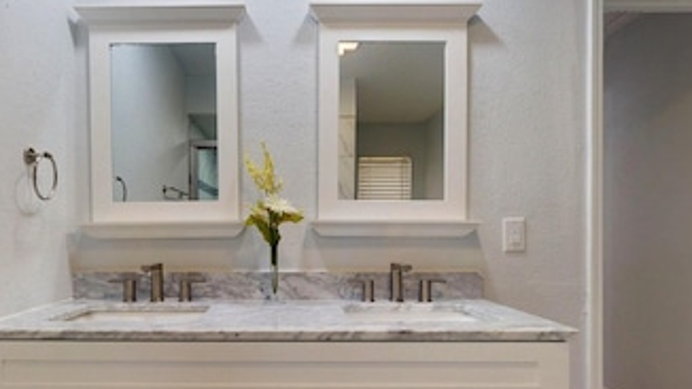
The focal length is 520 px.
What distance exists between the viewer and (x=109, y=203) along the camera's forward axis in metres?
1.77

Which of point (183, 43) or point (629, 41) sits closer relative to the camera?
point (183, 43)

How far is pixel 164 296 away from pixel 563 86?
161 cm

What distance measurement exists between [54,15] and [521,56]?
161 centimetres

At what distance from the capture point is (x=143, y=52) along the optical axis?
1821mm

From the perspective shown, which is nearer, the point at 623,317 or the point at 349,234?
the point at 349,234

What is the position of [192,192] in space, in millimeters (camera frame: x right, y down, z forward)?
(-566, -4, 1807)

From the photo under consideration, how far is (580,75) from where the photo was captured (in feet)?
6.49

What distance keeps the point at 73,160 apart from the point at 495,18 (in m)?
1.60

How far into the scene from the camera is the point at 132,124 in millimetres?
1807

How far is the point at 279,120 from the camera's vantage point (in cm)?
187

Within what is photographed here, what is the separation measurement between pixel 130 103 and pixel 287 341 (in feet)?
3.61

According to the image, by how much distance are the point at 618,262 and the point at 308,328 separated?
254cm

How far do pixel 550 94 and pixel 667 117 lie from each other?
1.27m

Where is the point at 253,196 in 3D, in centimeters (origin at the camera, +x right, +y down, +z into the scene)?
(-35, 1, 185)

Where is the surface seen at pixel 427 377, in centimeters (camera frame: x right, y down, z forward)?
(19, 45, 126)

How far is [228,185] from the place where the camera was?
181cm

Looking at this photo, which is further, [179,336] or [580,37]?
[580,37]

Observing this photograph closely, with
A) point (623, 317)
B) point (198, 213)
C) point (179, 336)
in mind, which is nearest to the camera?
point (179, 336)

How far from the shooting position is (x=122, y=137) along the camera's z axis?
1.80m

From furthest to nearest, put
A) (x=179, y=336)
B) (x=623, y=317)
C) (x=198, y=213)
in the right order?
(x=623, y=317), (x=198, y=213), (x=179, y=336)

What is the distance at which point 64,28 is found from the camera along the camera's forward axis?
173 centimetres

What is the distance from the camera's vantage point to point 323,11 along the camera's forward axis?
1.86m
